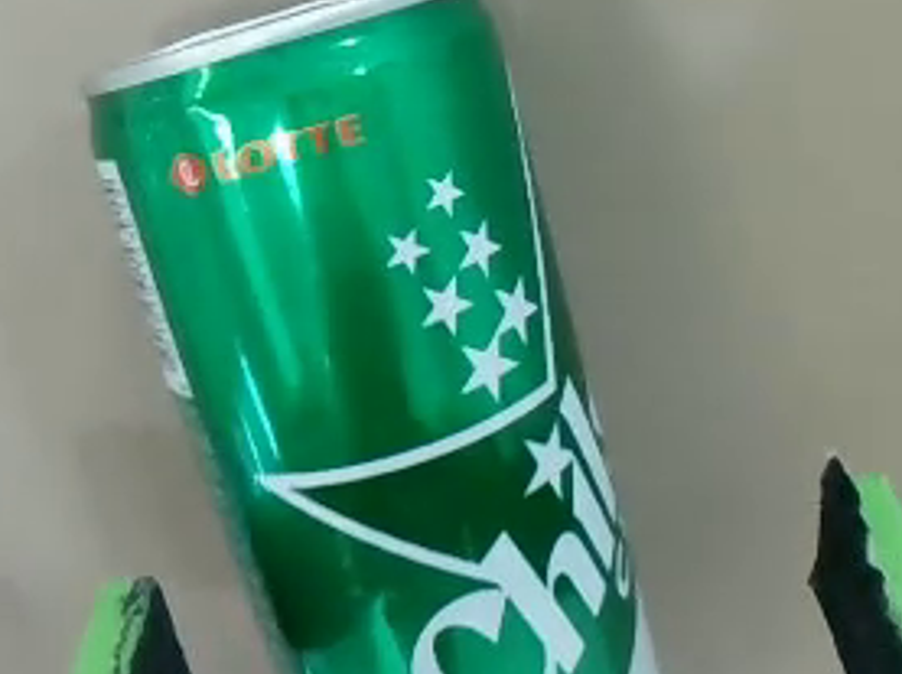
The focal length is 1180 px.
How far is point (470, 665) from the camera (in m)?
0.132
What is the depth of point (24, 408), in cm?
18.7
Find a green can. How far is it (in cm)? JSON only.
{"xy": [369, 477], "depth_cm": 12.6}
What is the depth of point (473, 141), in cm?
12.3
